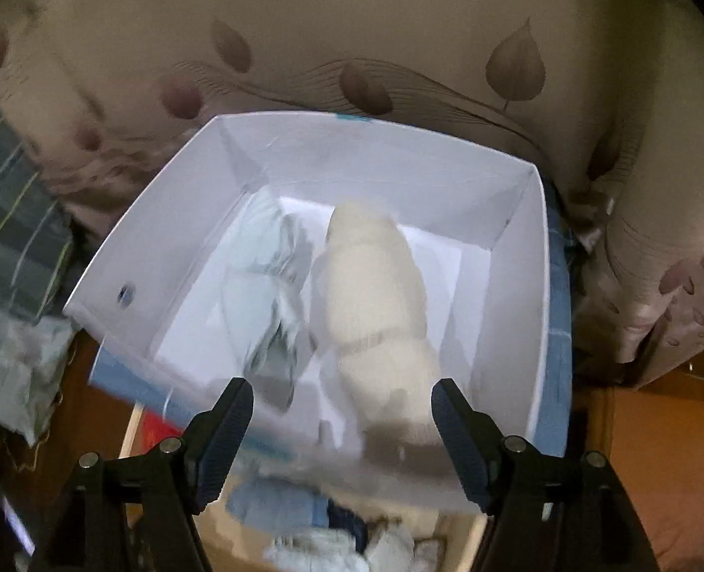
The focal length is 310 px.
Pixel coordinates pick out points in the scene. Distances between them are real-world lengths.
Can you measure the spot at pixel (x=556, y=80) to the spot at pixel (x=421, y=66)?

Roughly 12.2 cm

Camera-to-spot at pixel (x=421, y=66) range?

Roughly 22.0 cm

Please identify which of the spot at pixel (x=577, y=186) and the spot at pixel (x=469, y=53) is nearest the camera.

The spot at pixel (x=469, y=53)

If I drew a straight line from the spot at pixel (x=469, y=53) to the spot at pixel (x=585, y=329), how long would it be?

Roughly 35.5 cm

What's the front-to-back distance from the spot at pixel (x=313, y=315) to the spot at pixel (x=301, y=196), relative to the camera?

Roughly 4.5 cm

